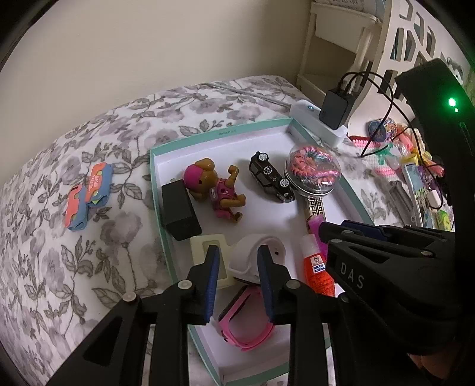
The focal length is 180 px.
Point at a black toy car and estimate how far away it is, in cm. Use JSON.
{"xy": [272, 178], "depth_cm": 20.2}
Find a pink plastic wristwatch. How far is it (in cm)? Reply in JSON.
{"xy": [246, 330], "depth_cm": 14.8}
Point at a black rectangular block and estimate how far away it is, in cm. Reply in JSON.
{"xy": [180, 208], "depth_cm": 16.8}
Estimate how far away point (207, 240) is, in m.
0.165
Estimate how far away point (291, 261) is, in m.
0.185
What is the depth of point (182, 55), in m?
0.321
